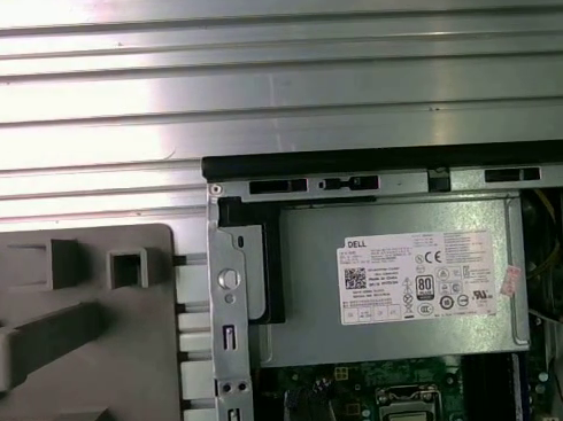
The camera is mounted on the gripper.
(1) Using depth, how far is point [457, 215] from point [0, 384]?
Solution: Approximately 24.5cm.
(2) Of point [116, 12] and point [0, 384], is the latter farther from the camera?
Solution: Nope.
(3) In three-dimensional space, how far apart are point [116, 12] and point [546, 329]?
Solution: Approximately 44.3cm.
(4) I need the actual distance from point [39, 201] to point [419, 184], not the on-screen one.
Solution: Approximately 31.1cm.
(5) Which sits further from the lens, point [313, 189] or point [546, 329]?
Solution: Point [546, 329].
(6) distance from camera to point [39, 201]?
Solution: Approximately 37.6cm.
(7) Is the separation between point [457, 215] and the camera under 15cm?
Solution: Nope.
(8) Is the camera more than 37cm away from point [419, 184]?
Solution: Nope.
